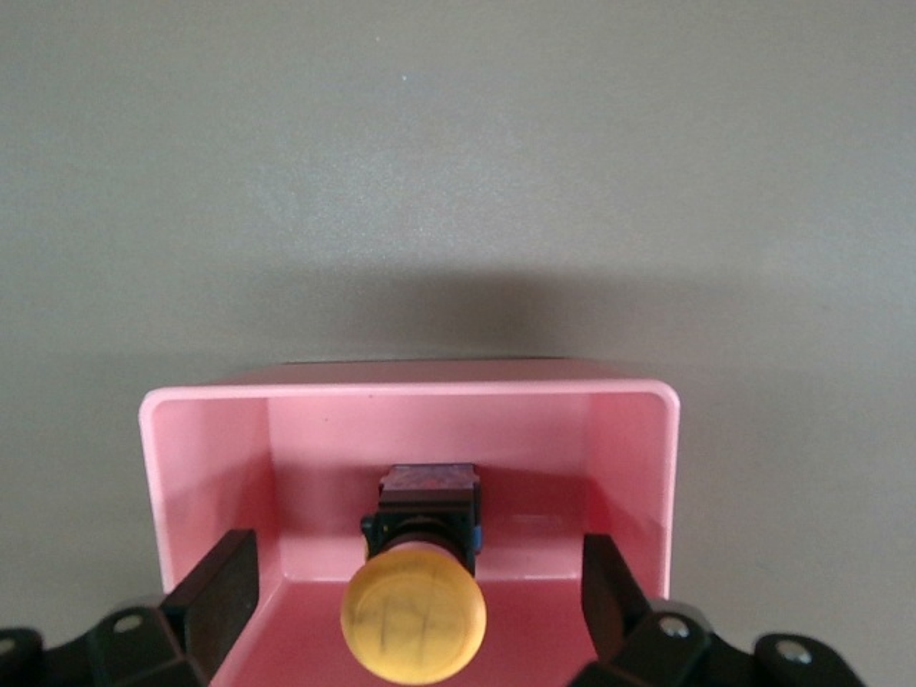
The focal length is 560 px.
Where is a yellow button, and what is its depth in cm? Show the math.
Position in the image: (415, 608)
Edges: (341, 617), (485, 617)
Size in pixels = 485 - 341 = 144 px
Real size ≈ 3.7 cm
Depth = focal length * real size / size in pixels = 560 * 3.7 / 144 = 14.4 cm
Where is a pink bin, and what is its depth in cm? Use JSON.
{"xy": [281, 450], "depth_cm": 21.8}
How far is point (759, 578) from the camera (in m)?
0.23
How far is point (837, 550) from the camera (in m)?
0.23
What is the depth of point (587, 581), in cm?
13.8
